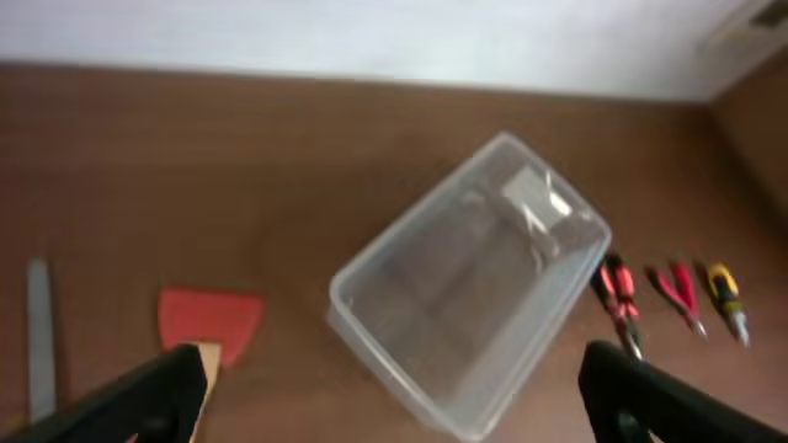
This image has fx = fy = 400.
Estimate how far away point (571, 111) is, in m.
0.741
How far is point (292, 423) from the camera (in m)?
0.378
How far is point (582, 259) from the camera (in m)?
0.474
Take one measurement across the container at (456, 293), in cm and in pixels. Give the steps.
True size ~ 18.8 cm
Opposite edges: (405, 213), (542, 351)
Size in pixels = sqrt((542 - 405)**2 + (351 - 213)**2) = 194 px
